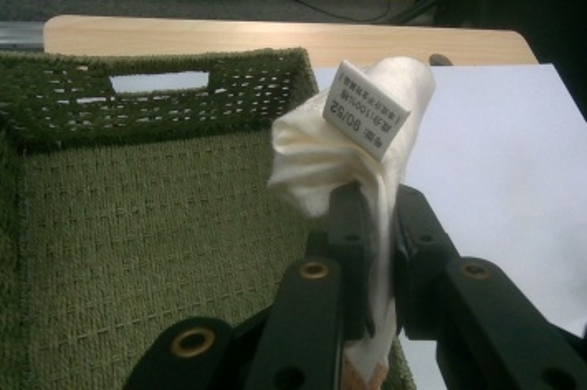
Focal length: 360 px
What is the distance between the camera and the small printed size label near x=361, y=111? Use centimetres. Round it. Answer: 9 centimetres or so.
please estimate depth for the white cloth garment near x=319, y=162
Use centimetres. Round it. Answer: 11 centimetres.
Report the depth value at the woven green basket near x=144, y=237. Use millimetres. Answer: 330 millimetres from the camera.
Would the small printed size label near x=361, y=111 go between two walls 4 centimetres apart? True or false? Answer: true
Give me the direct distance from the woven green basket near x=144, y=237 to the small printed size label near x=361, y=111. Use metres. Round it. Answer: Roughly 0.31 metres.
